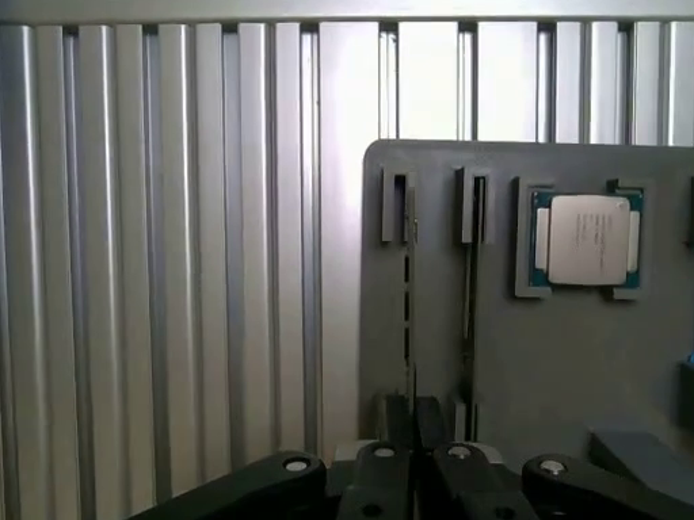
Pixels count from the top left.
Is the loose CPU less than 500 millimetres from the camera?
Yes.
Depth of the grey holder plate at [568, 374] from the viewer? Roughly is fine.
262 millimetres.
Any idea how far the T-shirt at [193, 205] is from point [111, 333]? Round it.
Not in the image.
What depth does the camera see point [628, 431] at? Roughly is fine.
263 millimetres.
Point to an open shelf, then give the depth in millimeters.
No open shelf in this image.
